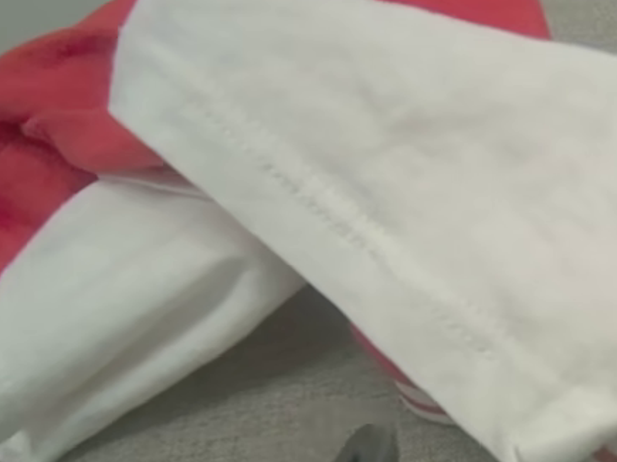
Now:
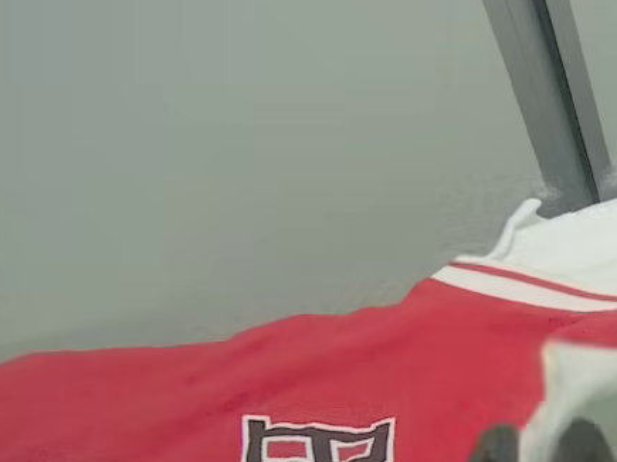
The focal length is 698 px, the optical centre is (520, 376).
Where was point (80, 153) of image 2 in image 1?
out of view
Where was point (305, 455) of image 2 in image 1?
hidden
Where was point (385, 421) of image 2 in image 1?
hidden
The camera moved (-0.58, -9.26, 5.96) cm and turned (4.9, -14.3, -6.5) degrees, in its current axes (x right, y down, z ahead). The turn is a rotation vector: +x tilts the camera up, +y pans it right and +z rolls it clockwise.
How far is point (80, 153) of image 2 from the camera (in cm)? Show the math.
Match in image 1: out of view, so can't triangulate
Estimated depth ≈ 75.0 cm
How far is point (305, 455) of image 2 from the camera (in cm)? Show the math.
Match in image 1: hidden, so can't triangulate
Estimated depth ≈ 23.6 cm
